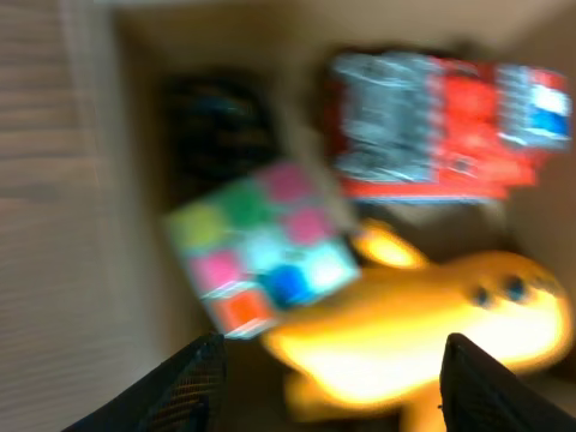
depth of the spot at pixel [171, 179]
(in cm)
Approximately 19.0 centimetres.
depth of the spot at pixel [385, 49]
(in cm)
Approximately 18.4 centimetres.
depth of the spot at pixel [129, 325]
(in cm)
Approximately 21.3 centimetres.
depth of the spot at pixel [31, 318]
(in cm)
Approximately 21.0 centimetres.
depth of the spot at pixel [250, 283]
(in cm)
Approximately 15.7 centimetres.
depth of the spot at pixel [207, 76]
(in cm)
Approximately 18.9 centimetres.
